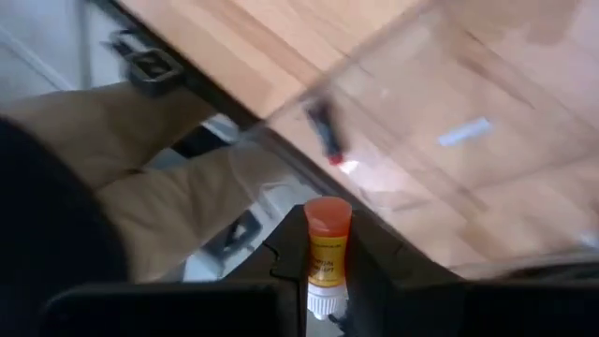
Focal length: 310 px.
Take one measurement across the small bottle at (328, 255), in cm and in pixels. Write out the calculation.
True size ≈ 3.9 cm
Endpoints: (328, 197), (328, 316)
Size in pixels = 316 - 197 = 119 px
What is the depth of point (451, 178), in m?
0.267
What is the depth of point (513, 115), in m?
0.218
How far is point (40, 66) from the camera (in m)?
1.978
